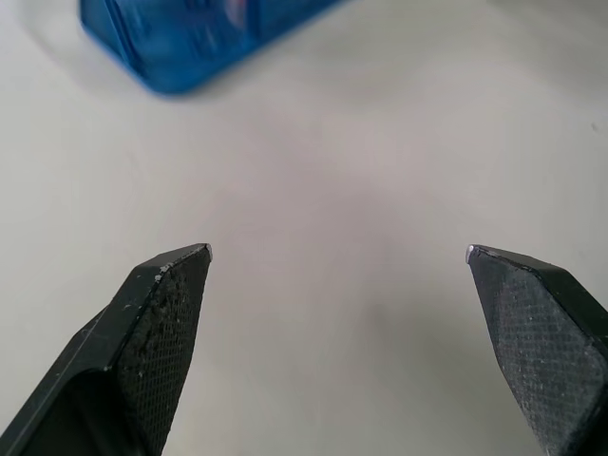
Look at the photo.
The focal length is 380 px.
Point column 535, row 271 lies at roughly 7 cm from the camera.
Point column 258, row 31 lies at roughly 18 cm from the camera.
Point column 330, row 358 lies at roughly 13 cm from the camera.
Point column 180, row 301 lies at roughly 8 cm from the camera.
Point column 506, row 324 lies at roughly 8 cm from the camera.
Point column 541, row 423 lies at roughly 7 cm from the camera.
